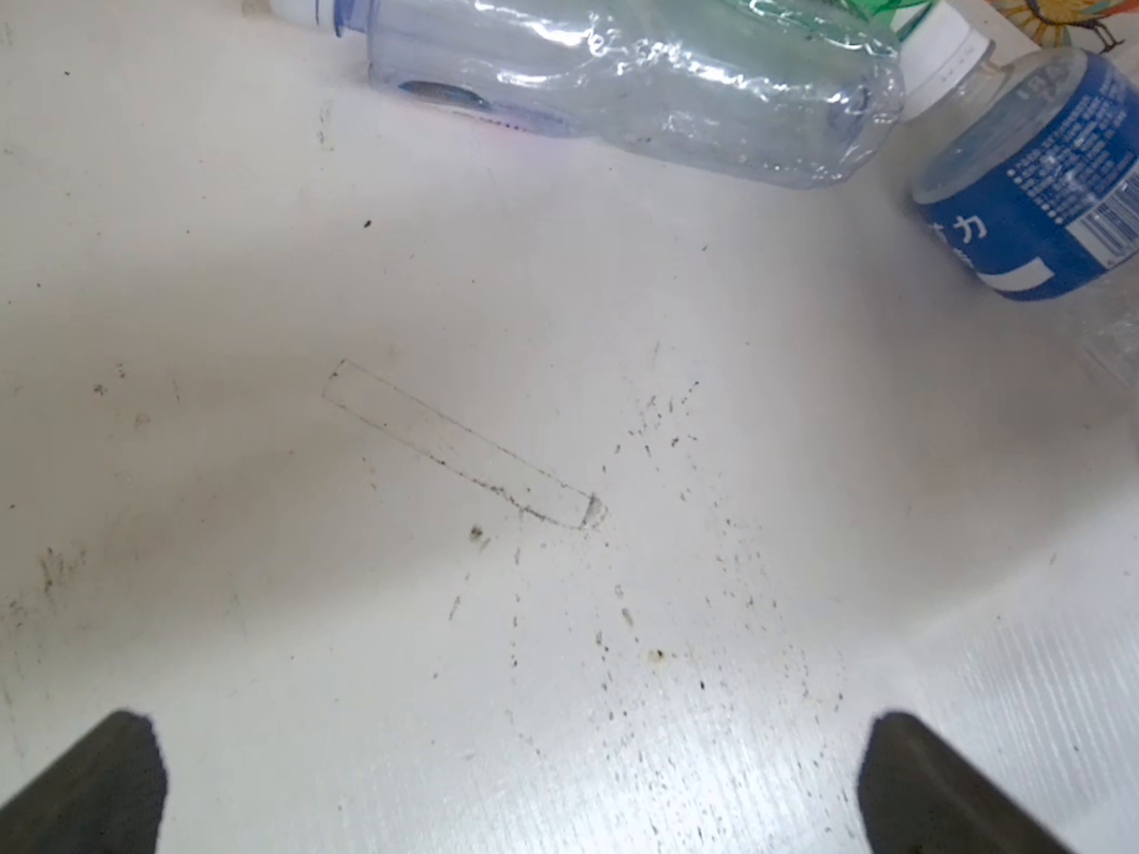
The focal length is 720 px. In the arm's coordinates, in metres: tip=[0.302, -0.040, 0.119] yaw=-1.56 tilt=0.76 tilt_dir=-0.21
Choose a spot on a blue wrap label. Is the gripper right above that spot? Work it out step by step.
Blue wrap label: pixel (1070, 205)
Where the gripper would land: (426, 656)
Error right in the image: about 0.179 m
Error up in the image: about 0.116 m
Image right, in the arm's axes = (cos(yaw), sin(yaw)) = (cos(-1.56), sin(-1.56)) = (0.011, -1.000)
Image up, in the arm's axes = (-sin(yaw), cos(yaw)) = (1.000, 0.011)
Move = error right * image right + error up * image up = 0.179 * (0.011, -1.000) + 0.116 * (1.000, 0.011) = (0.118, -0.178) m
New position = tip + move = (0.302, -0.040) + (0.118, -0.178) = (0.420, -0.218) m
Length of the move = sqrt(0.118^2 + (-0.178)^2) = 0.214 m
Lined up (within 0.02 m)? 0.214 >= 0.02, so no
